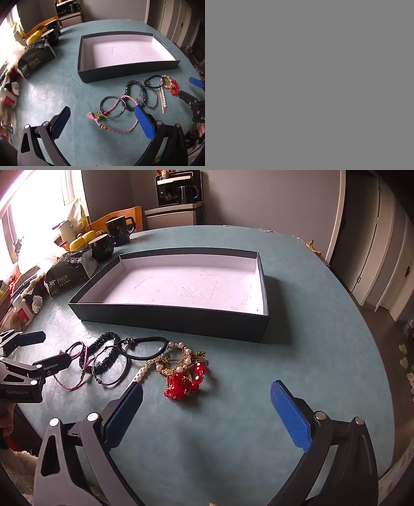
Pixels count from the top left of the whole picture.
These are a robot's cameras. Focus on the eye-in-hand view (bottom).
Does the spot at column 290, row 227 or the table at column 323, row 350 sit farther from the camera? the spot at column 290, row 227
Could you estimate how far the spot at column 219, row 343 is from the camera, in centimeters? 17.5 cm
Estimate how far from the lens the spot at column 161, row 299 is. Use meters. 0.225 m
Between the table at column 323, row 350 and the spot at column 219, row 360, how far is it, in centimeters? 13.5 cm
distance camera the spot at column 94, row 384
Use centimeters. 14.7 cm
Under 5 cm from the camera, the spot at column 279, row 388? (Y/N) N
